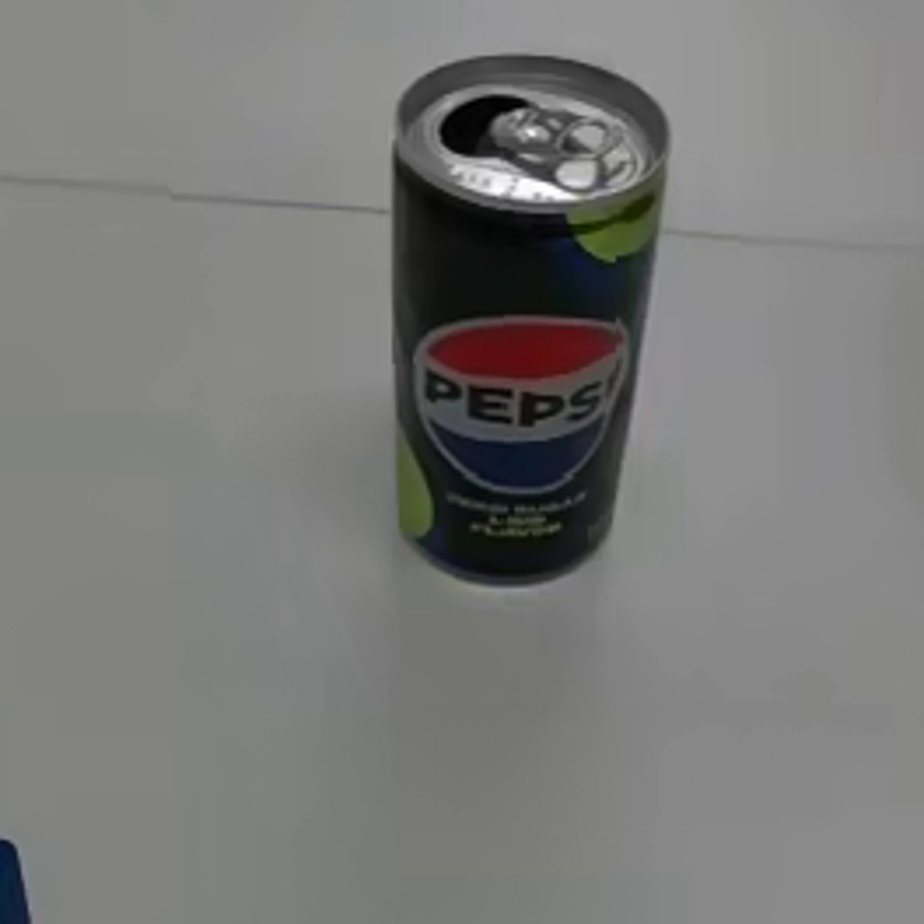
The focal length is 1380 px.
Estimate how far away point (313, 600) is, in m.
0.30
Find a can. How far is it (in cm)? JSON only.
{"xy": [523, 232], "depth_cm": 24.2}
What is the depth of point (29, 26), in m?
0.46
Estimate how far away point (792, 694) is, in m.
0.30
